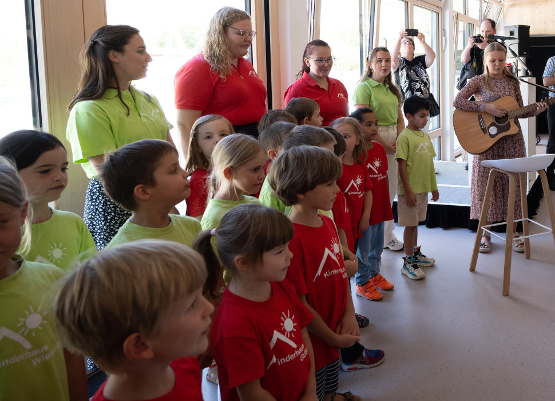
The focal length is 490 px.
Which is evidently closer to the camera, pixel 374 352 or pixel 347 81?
pixel 374 352

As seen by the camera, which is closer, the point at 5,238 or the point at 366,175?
the point at 5,238

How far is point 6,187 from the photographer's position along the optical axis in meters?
0.98

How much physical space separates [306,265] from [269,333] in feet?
1.23

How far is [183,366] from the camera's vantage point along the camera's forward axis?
3.21 feet

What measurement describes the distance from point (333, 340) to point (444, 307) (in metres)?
1.51

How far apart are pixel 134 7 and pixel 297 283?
5.79ft

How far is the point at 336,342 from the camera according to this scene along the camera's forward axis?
156cm

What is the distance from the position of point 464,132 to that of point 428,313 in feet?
5.37

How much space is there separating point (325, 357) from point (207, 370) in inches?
33.3

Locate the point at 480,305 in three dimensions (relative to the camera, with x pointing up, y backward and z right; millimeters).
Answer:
(-610, -2838, 1181)

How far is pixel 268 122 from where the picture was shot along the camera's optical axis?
239 centimetres

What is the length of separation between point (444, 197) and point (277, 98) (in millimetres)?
1992

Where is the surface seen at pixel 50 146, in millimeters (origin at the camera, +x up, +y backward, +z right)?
(156, -1426, -662)

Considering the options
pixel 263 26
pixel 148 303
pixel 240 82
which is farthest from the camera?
pixel 263 26

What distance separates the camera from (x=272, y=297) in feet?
4.19

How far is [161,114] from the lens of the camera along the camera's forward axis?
84.0 inches

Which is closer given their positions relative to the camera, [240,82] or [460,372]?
[460,372]

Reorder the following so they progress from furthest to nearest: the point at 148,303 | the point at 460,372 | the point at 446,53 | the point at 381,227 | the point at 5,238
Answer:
the point at 446,53
the point at 381,227
the point at 460,372
the point at 5,238
the point at 148,303

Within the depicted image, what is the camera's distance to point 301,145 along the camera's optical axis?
1.76 meters

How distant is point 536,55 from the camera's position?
10500mm

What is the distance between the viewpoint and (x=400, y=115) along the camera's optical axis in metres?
3.75

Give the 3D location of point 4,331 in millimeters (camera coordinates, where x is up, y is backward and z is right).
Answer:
(-265, -987, -550)
